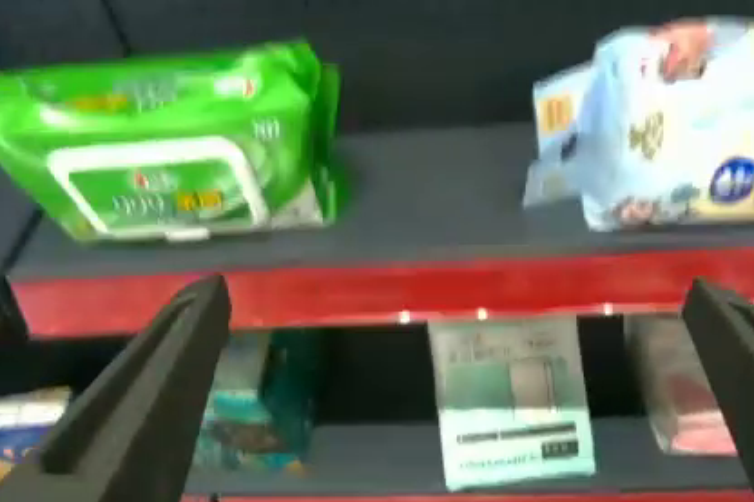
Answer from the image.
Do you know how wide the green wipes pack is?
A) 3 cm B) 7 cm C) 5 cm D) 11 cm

D

